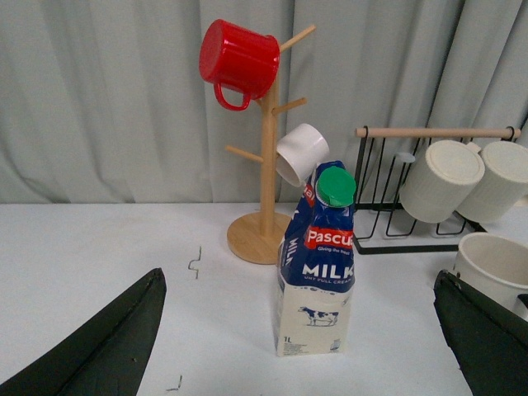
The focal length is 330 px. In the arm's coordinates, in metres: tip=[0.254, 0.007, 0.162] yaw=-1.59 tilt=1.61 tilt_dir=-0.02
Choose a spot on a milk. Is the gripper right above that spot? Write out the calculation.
Milk: pixel (318, 264)
Going straight down, the gripper lands: below the image
Error right in the image ~ 0.040 m
Error up in the image ~ 0.139 m
Image right, in the arm's axes = (cos(yaw), sin(yaw)) = (cos(-1.59), sin(-1.59)) = (-0.019, -1.000)
Image up, in the arm's axes = (-sin(yaw), cos(yaw)) = (1.000, -0.019)
Move = error right * image right + error up * image up = 0.040 * (-0.019, -1.000) + 0.139 * (1.000, -0.019) = (0.138, -0.043) m
Target = tip + move = (0.254, 0.007) + (0.138, -0.043) = (0.392, -0.036) m
Length of the move = sqrt(0.138**2 + (-0.043)**2) = 0.145 m
Lined up (within 0.02 m)? 0.145 >= 0.02, so no
